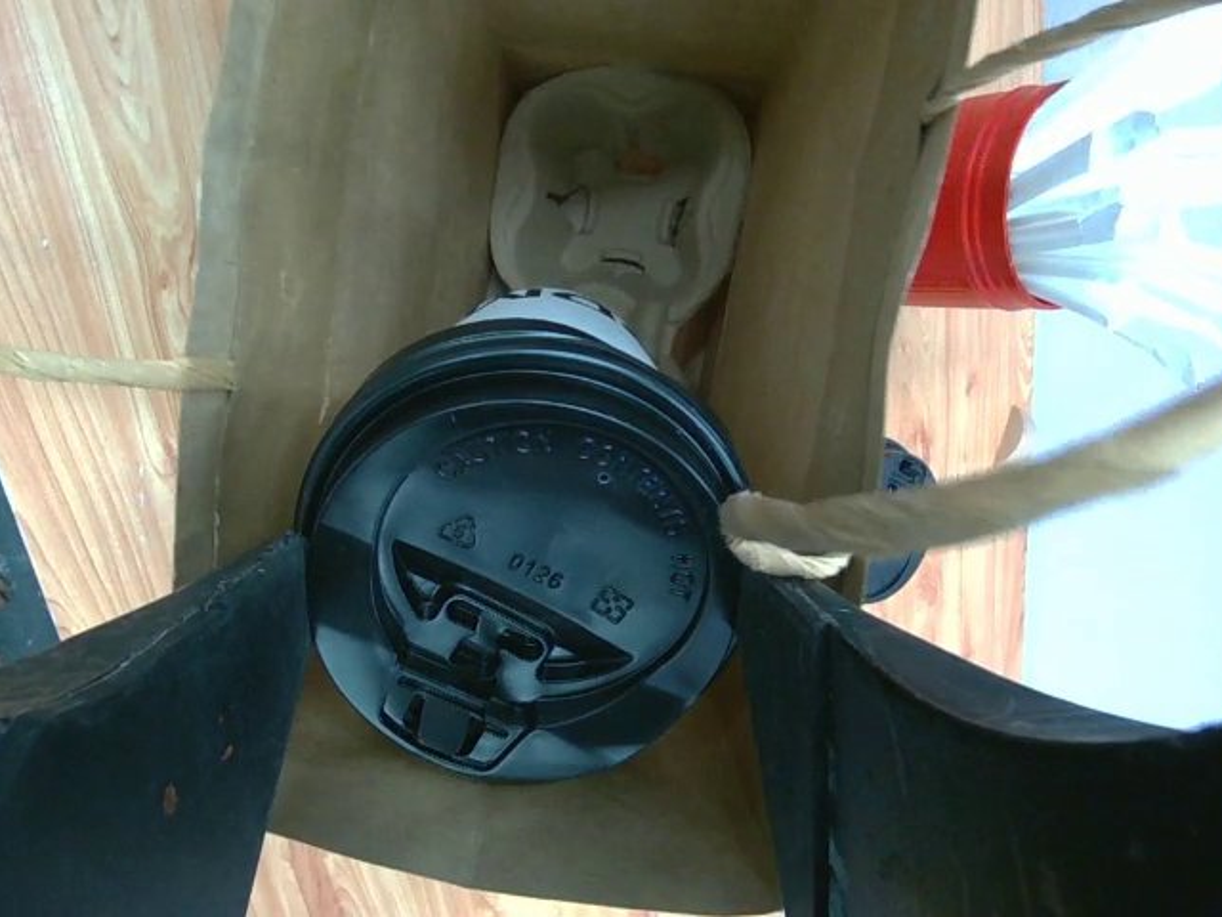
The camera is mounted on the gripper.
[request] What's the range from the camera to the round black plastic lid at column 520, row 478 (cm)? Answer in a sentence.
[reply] The camera sees the round black plastic lid at column 520, row 478 at a depth of 13.6 centimeters.
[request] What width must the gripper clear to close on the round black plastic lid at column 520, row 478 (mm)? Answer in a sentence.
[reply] To grasp the round black plastic lid at column 520, row 478, the gripper must open about 72 millimeters.
